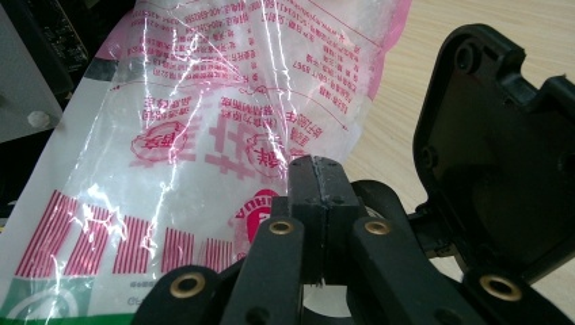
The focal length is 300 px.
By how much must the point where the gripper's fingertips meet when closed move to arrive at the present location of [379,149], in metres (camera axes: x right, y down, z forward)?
(0.077, -0.018, 0.161)

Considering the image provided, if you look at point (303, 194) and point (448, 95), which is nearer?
point (303, 194)

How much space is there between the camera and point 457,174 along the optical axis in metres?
0.116

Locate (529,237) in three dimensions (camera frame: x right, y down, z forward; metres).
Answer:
(0.070, 0.022, 0.084)

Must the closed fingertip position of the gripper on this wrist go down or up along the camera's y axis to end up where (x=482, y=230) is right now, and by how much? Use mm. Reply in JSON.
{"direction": "down", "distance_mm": 19}

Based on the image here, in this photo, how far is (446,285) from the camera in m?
0.052

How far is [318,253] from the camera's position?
3.20 inches

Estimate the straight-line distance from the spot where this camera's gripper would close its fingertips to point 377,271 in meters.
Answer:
0.058

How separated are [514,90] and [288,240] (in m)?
0.073

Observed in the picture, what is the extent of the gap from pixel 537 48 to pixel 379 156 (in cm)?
20.8

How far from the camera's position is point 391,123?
0.290 meters

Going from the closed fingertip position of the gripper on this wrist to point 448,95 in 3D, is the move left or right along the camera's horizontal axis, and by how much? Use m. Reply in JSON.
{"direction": "right", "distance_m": 0.053}

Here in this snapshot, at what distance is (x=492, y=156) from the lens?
9.3 centimetres

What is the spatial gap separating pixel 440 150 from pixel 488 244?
41 mm

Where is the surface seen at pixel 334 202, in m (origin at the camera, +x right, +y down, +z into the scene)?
(0.013, 0.011, 0.081)

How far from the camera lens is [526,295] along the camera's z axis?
53 mm

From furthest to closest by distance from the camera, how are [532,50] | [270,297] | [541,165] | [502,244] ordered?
[532,50]
[502,244]
[541,165]
[270,297]

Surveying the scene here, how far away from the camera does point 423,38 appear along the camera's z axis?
1.193 ft

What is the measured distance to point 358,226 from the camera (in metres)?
0.072

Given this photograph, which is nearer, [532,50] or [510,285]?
[510,285]

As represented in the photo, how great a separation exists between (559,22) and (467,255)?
353 millimetres

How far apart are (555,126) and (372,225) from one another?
49 mm

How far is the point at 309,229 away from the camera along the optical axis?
0.081 meters

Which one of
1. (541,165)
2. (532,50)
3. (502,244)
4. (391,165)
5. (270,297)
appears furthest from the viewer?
(532,50)

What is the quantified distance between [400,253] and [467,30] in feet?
0.246

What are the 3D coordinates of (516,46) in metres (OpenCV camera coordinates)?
(0.061, -0.031, 0.078)

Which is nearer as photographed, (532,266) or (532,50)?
(532,266)
